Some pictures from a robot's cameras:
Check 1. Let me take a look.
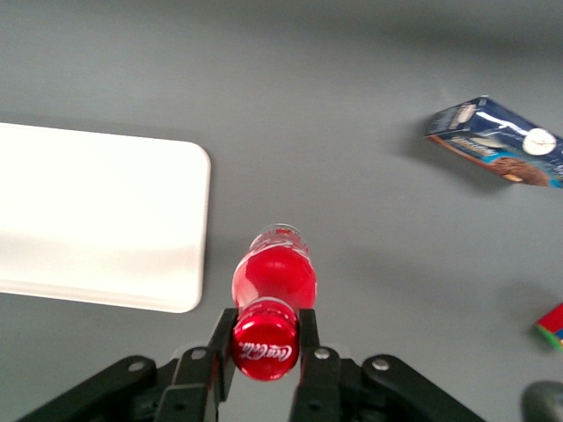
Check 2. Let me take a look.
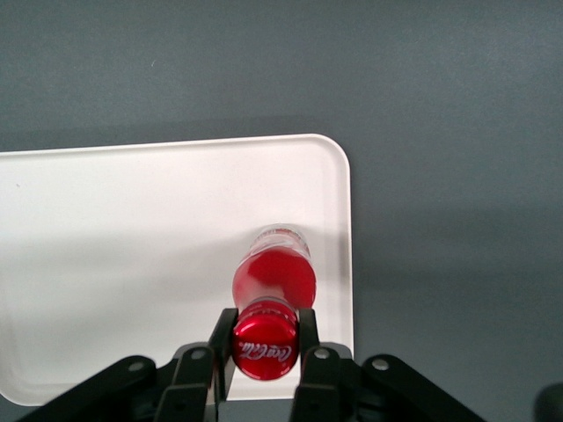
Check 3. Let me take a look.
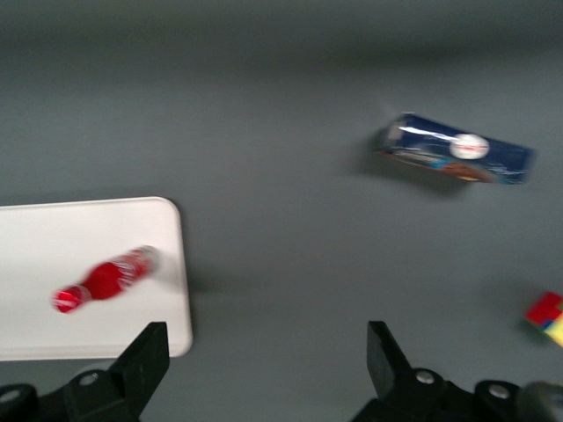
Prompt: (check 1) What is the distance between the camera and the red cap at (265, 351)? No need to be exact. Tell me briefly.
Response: Looks like 0.13m.

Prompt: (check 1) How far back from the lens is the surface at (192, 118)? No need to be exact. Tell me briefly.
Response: Depth: 0.50m.

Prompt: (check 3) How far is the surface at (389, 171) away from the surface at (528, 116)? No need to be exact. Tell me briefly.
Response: The distance is about 0.22m.

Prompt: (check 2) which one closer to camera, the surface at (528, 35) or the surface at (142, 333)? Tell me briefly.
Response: I'd say the surface at (528, 35).

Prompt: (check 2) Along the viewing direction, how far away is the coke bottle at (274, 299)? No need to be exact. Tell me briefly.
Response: Estimated at 0.14m.

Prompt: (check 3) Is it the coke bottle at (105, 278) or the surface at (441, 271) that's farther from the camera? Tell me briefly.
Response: I think the surface at (441, 271).

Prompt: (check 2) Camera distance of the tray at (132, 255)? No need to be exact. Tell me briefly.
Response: That's 0.33m.

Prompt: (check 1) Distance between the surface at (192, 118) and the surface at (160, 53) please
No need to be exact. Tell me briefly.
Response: Estimated: 0.10m.

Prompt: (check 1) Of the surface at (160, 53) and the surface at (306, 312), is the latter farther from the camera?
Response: nope

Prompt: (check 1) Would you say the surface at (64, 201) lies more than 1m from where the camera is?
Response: nope

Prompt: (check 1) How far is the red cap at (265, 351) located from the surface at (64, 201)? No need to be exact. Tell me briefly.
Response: About 0.52m apart.

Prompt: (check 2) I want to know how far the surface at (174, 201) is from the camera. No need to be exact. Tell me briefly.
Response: Close to 0.32m.

